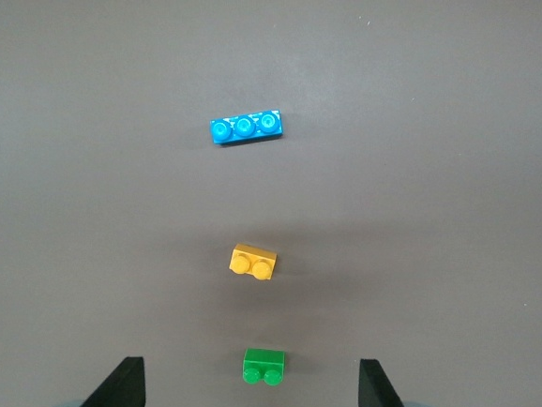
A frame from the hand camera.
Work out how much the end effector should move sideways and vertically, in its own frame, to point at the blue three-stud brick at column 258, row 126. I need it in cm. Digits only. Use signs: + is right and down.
-1.4, -16.9
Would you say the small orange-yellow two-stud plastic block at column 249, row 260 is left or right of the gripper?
left
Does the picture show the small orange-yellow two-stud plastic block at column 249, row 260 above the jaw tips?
yes
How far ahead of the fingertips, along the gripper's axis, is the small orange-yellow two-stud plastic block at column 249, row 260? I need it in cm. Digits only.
35.4
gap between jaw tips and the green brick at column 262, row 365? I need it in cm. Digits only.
42.0
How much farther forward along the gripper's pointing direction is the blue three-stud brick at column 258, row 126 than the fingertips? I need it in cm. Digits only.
32.6
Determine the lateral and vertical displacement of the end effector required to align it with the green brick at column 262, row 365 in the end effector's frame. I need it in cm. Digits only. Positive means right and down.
-1.3, 18.1
